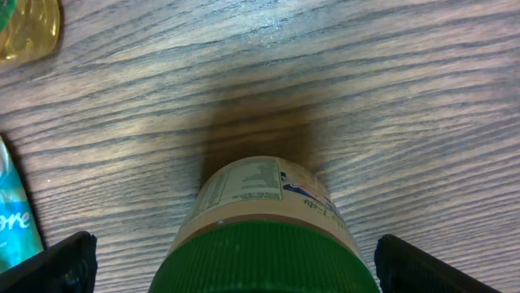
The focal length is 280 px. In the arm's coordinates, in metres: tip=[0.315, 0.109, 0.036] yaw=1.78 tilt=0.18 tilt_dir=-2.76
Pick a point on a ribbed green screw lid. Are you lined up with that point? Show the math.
Ribbed green screw lid: at (259, 259)
Spot straight below the gripper: (245, 194)
Error right in the image ≈ 0.005 m
Error up in the image ≈ 0.017 m (measured parallel to the ground, though from here the point appears below the landing spot)
Image right, in the arm's axes = (cos(yaw), sin(yaw)) = (cos(1.78), sin(1.78)) = (-0.208, 0.978)
Image up, in the arm's axes = (-sin(yaw), cos(yaw)) = (-0.978, -0.208)
Move = error right × image right + error up × image up = 0.005 × (-0.208, 0.978) + 0.017 × (-0.978, -0.208) = (-0.018, 0.001) m
New position = tip + move = (0.315, 0.109) + (-0.018, 0.001) = (0.297, 0.110) m
Distance to move = √((-0.018)² + 0.001²) = 0.018 m
Lined up (within 0.02 m)? 0.018 < 0.02, so yes
